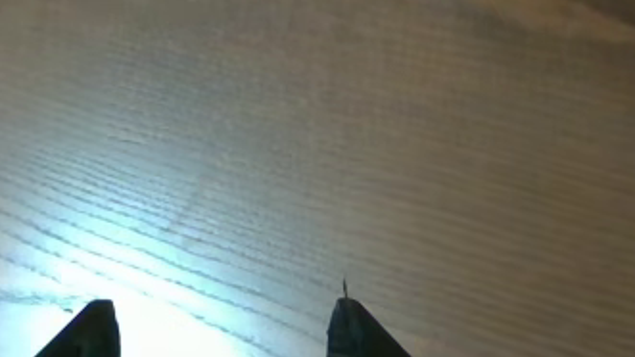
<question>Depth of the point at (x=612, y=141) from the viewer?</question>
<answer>Looks like 293 millimetres.</answer>
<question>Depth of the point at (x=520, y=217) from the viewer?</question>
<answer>Looks like 298 millimetres.</answer>
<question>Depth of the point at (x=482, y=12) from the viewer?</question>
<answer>Looks like 284 millimetres.</answer>
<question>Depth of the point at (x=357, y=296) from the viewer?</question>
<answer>Looks like 303 millimetres.</answer>
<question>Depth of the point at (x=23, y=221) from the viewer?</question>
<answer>Looks like 296 millimetres.</answer>
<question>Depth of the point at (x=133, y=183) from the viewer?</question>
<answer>Looks like 293 millimetres.</answer>
